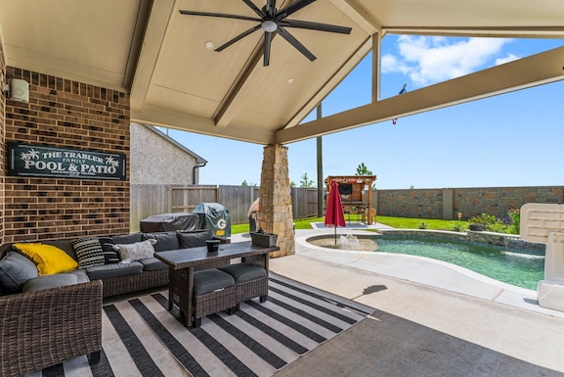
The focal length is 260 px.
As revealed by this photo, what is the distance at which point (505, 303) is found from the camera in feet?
11.2

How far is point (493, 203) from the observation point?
1028 centimetres

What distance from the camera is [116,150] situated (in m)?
4.37

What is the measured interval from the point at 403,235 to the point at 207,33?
345 inches

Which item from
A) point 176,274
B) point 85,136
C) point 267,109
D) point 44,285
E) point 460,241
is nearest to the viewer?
point 44,285

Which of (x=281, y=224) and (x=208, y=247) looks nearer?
(x=208, y=247)

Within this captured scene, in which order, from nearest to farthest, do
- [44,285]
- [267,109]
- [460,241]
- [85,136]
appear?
[44,285], [85,136], [267,109], [460,241]

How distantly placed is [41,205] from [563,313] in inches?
271

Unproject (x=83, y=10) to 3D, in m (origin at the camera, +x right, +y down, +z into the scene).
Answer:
(-2.25, -2.03, 3.13)

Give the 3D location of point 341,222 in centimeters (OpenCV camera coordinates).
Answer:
(167, 95, 728)

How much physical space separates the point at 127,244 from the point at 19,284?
1564mm

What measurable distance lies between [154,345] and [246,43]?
13.0 feet

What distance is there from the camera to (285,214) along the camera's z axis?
6287 millimetres

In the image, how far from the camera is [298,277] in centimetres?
466

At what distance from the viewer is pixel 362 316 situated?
3.16 m

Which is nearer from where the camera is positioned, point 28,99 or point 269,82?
point 28,99

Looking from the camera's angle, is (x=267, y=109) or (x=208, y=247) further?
(x=267, y=109)

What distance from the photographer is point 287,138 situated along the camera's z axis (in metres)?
5.94

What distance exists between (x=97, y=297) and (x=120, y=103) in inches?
128

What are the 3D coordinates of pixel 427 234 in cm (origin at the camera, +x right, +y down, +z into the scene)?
(507, 160, 899)

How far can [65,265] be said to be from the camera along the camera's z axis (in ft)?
11.2

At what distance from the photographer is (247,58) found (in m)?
4.21

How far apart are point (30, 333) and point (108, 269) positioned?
1.54 meters
